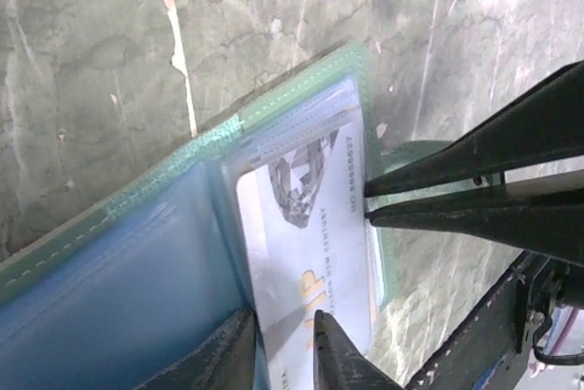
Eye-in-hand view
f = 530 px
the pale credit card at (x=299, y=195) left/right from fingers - 0.5 cm right
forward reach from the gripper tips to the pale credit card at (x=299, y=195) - 2.8 cm
